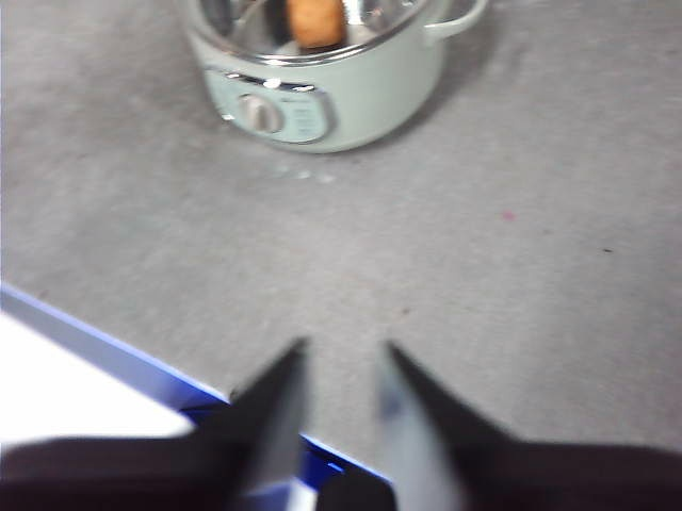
In this image, the depth of the pot near (321, 89) is roughly 38.8 centimetres.
The potato near (314, 19) is more remote from the camera than point (480, 421) by 35.1 centimetres.
The depth of point (522, 39) is 52.6 centimetres.
Of point (629, 325) and point (571, 106), the lower depth value goes to point (629, 325).
Of the pair point (265, 234) and point (116, 110), the one farther out is point (116, 110).
